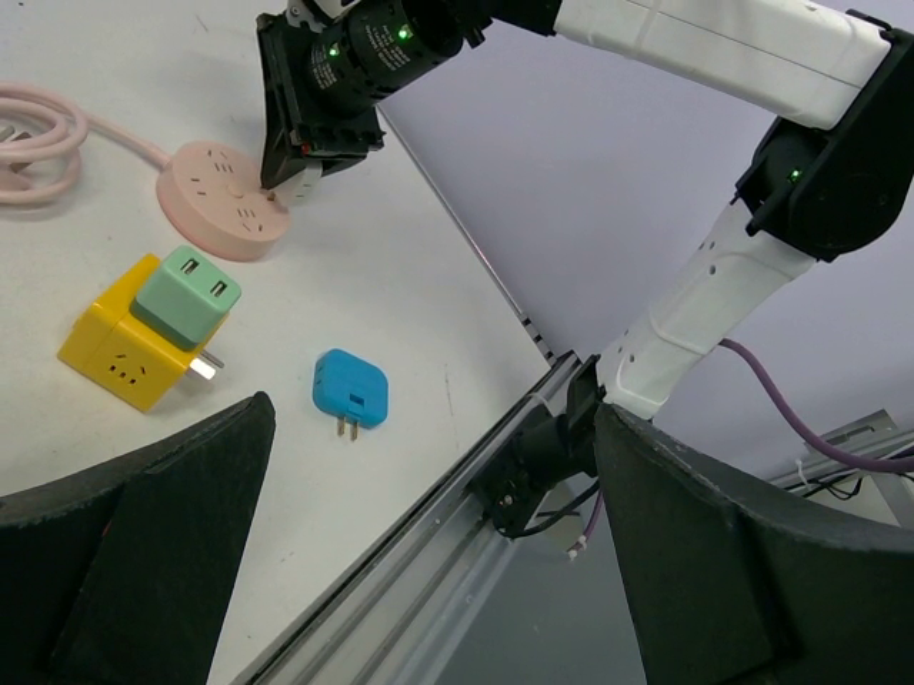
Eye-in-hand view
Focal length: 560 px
Moving the round pink power strip at (214,200) the least distance sideways to touch a side border, which border, right or left, would it touch?
A) right
B) left
Answer:
B
Gripper's trailing side when heading for the round pink power strip at (214,200), camera view: right or left?
A) right
B) left
Answer:
A
If the gripper pushed the plug at (350,386) sideways away from itself, which way would the plug at (350,386) slide, left or right, from the camera's view?
A) right
B) left
Answer:
B
From the camera's point of view, which way should the gripper move to get away from the plug at (350,386), right or left?
A) right
B) left
Answer:
A
